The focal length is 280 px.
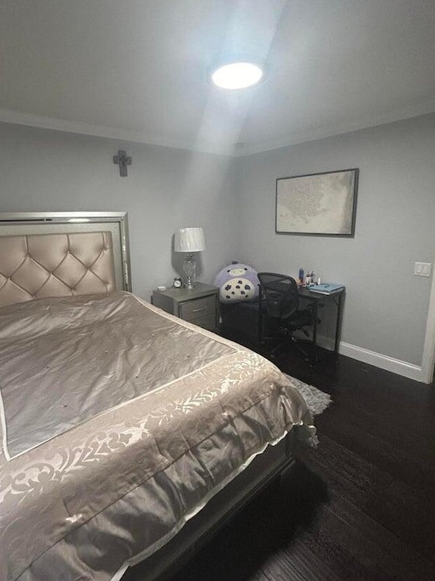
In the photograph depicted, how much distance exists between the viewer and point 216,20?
3.80 ft

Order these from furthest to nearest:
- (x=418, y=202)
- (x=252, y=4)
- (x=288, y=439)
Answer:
(x=418, y=202), (x=288, y=439), (x=252, y=4)

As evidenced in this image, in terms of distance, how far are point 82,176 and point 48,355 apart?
5.64 feet

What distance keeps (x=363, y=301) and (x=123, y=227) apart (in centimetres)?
255

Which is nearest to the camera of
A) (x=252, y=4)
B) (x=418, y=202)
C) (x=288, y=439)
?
(x=252, y=4)

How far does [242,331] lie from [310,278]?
1021mm

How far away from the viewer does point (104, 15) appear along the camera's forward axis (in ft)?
3.60

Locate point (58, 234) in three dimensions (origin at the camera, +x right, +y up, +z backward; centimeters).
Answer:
(-142, 50, -236)

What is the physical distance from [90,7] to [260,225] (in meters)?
2.87

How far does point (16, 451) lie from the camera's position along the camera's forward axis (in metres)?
0.93

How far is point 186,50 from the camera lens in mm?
1376

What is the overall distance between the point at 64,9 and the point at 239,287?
2.74 meters

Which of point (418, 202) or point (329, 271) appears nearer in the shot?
point (418, 202)

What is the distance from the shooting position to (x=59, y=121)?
2238 mm

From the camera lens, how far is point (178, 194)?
324cm

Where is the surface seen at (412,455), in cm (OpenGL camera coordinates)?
(121, -102, -192)

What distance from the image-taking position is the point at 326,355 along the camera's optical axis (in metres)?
3.14

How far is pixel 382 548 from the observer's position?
140cm

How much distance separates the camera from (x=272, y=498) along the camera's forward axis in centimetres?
162

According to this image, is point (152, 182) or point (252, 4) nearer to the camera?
point (252, 4)

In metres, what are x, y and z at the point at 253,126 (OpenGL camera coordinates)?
(0.35, 1.64, -2.71)

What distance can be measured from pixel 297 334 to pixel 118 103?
302cm
